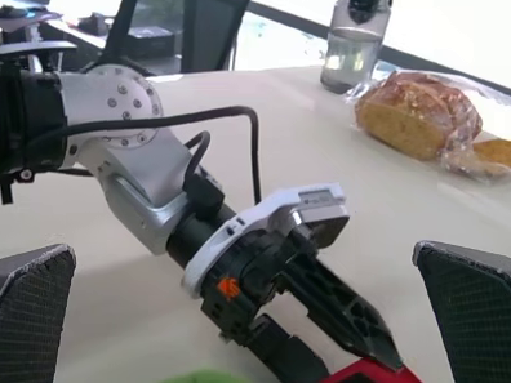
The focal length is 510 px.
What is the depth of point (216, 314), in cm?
30.3
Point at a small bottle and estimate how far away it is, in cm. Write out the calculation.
Location: (363, 8)
Edge pixels: (333, 14), (384, 29)
Span in the image = sqrt((384 - 333)^2 + (29 - 14)^2) = 53 px
Physical span ≈ 7.8 cm
Depth = focal length * physical span / span in the image = 510 * 7.8 / 53 = 75.1 cm
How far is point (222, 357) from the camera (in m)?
0.32
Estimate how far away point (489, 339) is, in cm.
7.8
